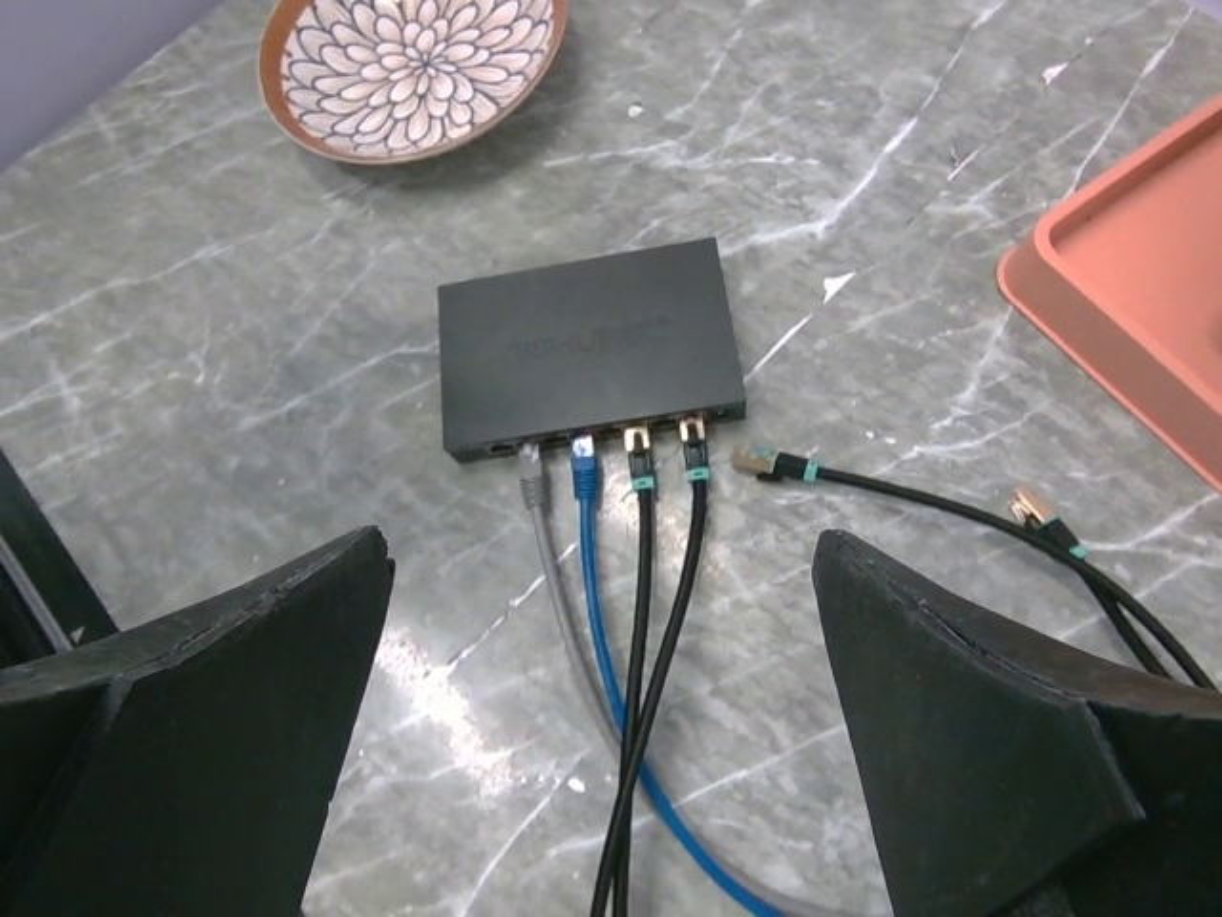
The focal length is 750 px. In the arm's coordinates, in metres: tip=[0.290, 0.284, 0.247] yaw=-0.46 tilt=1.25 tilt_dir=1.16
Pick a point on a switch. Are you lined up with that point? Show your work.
Switch: at (583, 344)
Going straight down, the gripper lands at: (687, 663)
Offset right in the picture ~ -0.049 m
Offset up in the picture ~ 0.162 m
Picture right, in the arm's axes = (cos(yaw), sin(yaw)) = (cos(-0.46), sin(-0.46)) = (0.896, -0.444)
Picture up, in the arm's axes = (-sin(yaw), cos(yaw)) = (0.444, 0.896)
Move = offset right * picture right + offset up * picture up = -0.049 * (0.896, -0.444) + 0.162 * (0.444, 0.896) = (0.028, 0.167) m
Target = tip + move = (0.290, 0.284) + (0.028, 0.167) = (0.318, 0.451) m
Distance to move = sqrt(0.028**2 + 0.167**2) = 0.169 m
Lined up (within 0.02 m)? 0.169 >= 0.02, so no
